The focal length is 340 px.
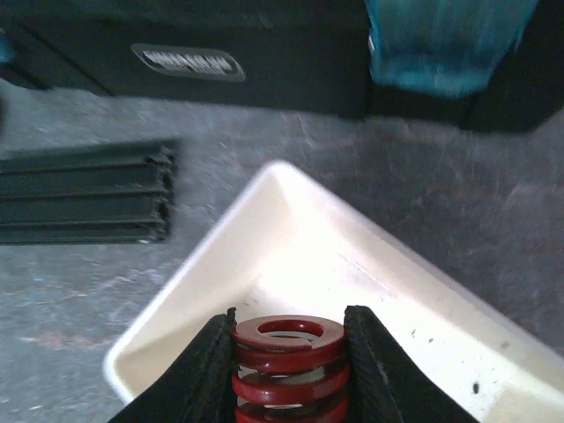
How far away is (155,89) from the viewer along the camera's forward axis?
9.39 inches

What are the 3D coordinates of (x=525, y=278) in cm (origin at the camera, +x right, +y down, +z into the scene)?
(12.8, 3.1, 17.5)

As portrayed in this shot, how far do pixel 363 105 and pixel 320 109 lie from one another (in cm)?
3.0

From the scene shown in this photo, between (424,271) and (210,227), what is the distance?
0.137m

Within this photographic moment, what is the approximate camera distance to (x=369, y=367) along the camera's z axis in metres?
0.065

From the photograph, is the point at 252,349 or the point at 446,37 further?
the point at 446,37

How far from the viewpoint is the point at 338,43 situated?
0.477ft

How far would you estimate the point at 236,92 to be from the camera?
21.8 cm

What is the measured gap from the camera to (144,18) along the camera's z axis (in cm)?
14.8

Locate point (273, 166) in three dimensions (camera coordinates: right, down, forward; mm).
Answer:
(0, -20, 143)

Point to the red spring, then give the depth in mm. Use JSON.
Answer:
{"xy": [289, 339], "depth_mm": 83}

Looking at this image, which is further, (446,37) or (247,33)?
(247,33)

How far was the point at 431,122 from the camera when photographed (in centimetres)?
20.5

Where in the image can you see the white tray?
[415,292]

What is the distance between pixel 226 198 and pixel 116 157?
0.079 m

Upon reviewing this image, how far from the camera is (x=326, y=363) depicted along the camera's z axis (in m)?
0.079

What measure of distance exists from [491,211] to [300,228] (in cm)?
10.4

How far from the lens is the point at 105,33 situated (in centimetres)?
17.5

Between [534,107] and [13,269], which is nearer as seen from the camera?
[534,107]
